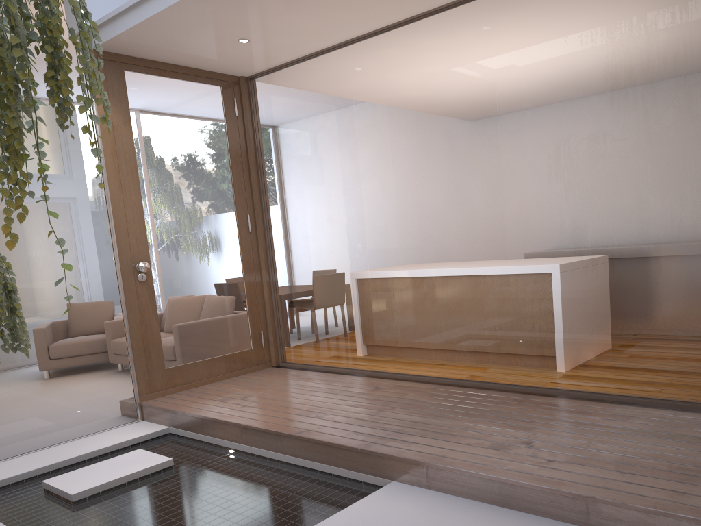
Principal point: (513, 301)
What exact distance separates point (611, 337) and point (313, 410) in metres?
1.90

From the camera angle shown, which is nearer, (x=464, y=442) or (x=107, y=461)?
(x=464, y=442)

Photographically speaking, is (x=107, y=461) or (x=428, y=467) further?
(x=107, y=461)

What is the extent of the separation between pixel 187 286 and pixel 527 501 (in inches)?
136

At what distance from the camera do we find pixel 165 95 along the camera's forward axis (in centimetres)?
430

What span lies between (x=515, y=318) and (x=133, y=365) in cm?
280

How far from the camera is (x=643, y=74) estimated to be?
300 centimetres

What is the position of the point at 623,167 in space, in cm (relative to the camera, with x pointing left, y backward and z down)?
(-59, -313, -73)

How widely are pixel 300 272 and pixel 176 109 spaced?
1519 mm

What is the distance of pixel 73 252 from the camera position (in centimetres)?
383

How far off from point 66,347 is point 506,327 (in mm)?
2913

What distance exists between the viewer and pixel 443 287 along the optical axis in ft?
12.9

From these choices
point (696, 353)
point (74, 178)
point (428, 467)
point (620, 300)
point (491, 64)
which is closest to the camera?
point (428, 467)

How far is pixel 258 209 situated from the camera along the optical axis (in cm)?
489

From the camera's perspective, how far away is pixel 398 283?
4175mm

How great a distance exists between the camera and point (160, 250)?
4286 millimetres

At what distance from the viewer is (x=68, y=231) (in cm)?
380

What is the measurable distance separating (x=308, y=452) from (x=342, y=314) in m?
1.60

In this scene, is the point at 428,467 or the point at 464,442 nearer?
the point at 428,467

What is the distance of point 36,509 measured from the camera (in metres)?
2.91

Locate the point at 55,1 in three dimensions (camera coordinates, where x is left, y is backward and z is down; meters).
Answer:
(1.11, -1.38, -0.72)

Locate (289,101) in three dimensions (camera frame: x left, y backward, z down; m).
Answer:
(1.80, -4.56, -1.58)

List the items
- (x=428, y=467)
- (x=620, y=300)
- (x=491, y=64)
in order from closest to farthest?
(x=428, y=467)
(x=620, y=300)
(x=491, y=64)
